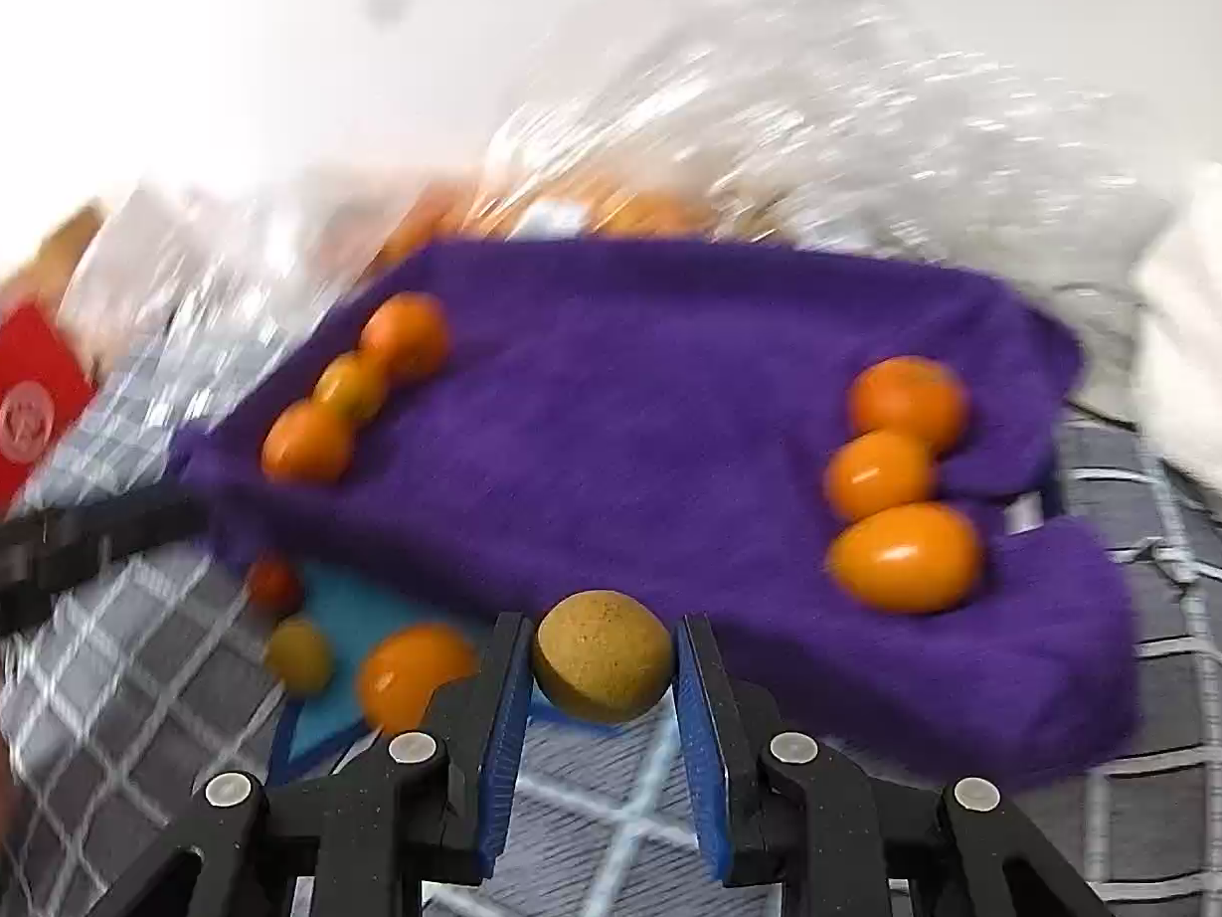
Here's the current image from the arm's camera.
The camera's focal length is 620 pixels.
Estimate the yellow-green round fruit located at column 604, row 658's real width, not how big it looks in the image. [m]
about 0.025 m
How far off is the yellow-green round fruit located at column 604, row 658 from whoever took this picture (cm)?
about 10.5 cm
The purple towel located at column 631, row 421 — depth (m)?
about 0.251 m
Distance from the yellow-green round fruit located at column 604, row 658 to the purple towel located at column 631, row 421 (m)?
about 0.157 m
